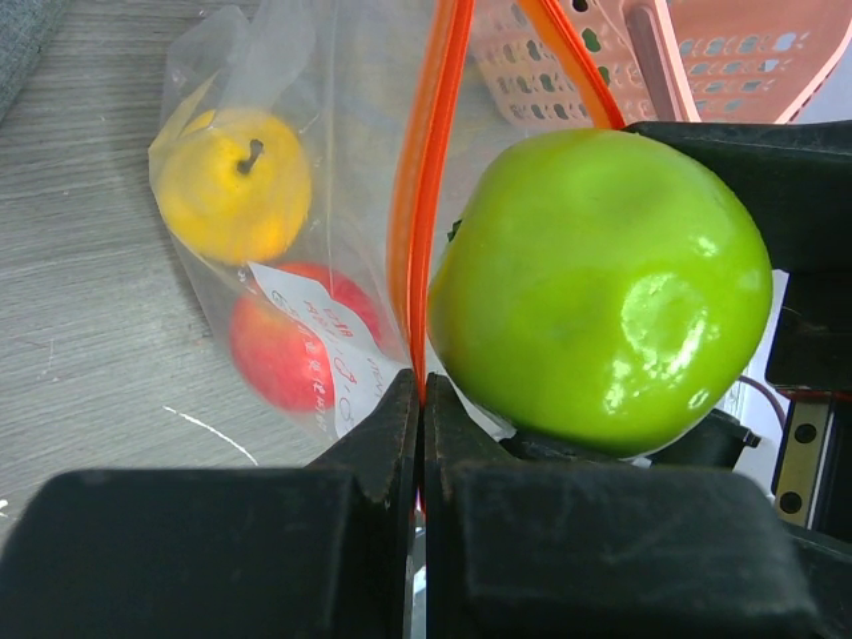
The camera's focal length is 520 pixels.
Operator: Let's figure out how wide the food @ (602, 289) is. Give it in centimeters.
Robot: 7.2 cm
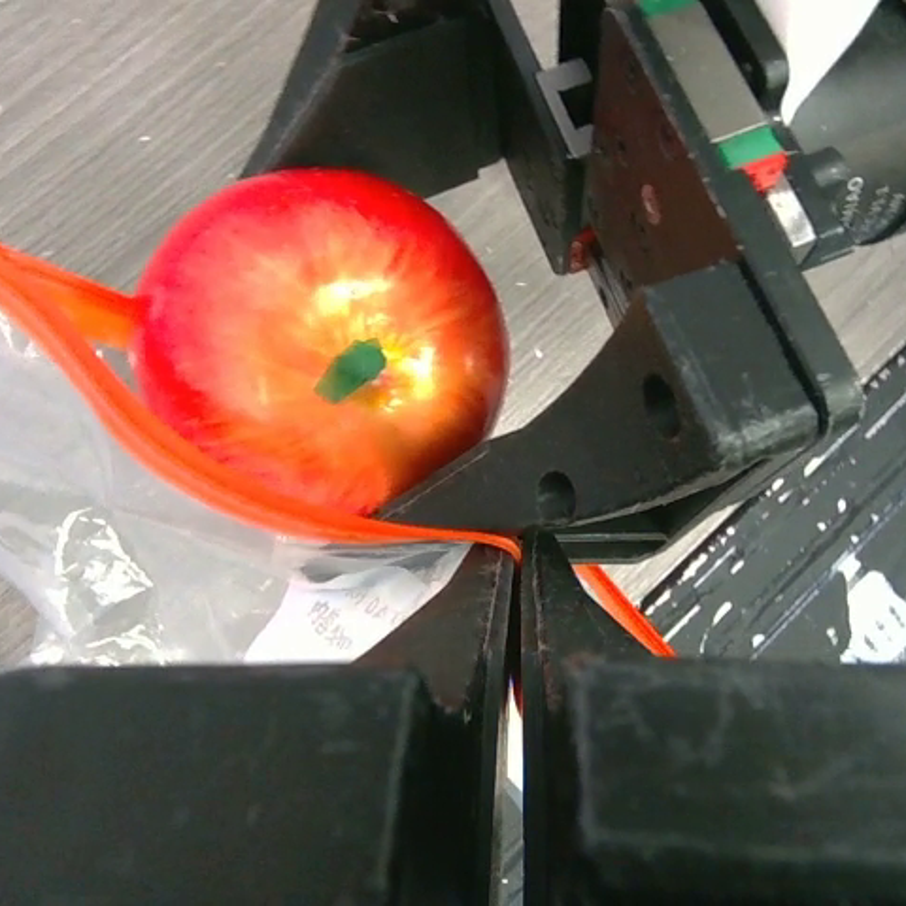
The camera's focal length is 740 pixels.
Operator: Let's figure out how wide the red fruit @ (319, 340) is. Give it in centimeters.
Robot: 7.0 cm
